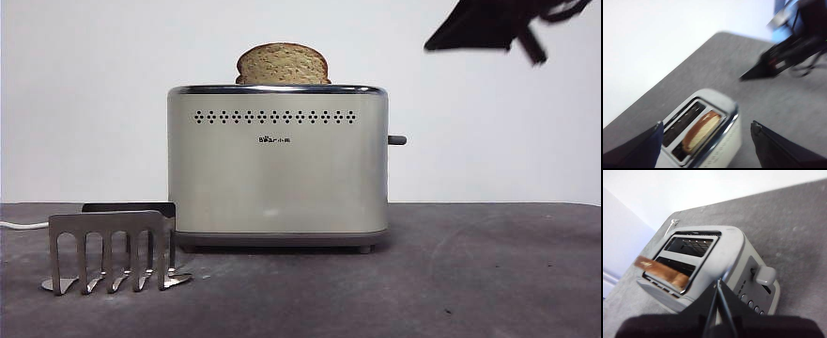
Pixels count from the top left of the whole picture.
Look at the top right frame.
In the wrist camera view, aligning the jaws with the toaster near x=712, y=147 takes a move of 1.2 cm right and 17.4 cm down.
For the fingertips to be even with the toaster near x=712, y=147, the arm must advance 19.7 cm.
